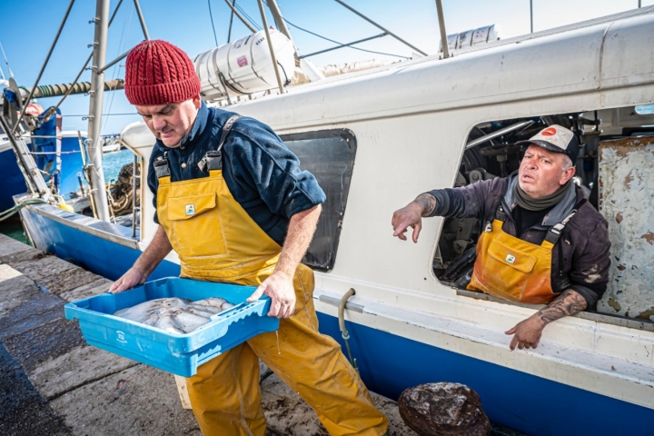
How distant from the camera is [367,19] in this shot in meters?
2.93

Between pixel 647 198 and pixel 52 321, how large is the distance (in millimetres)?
5011

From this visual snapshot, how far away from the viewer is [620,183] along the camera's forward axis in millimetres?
1762

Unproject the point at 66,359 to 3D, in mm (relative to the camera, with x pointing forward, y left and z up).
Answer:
(3424, 2184, -1186)

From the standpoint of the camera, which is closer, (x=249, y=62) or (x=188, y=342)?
(x=188, y=342)

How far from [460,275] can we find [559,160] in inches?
40.0

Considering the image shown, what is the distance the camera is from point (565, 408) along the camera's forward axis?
173 centimetres

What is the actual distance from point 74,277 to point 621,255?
619cm

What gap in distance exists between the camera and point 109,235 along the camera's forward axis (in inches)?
192

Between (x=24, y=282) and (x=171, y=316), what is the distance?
5614mm

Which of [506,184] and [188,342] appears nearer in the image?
[188,342]

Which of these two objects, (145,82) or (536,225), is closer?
(145,82)

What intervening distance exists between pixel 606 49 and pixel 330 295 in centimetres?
178

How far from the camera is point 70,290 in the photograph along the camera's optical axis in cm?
515

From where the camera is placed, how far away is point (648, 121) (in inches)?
105

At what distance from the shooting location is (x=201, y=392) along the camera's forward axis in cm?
182

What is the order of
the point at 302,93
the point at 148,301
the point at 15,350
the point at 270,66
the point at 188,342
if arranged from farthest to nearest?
1. the point at 15,350
2. the point at 270,66
3. the point at 302,93
4. the point at 148,301
5. the point at 188,342

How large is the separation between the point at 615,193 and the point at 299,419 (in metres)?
1.99

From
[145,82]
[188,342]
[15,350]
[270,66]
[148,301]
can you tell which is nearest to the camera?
[188,342]

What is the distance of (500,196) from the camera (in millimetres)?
2104

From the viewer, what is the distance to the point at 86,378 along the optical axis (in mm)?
3088

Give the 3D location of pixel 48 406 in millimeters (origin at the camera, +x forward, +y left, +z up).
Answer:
(2818, 1924, -1302)

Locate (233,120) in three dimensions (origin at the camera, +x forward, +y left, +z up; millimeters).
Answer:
(1731, 395, 414)
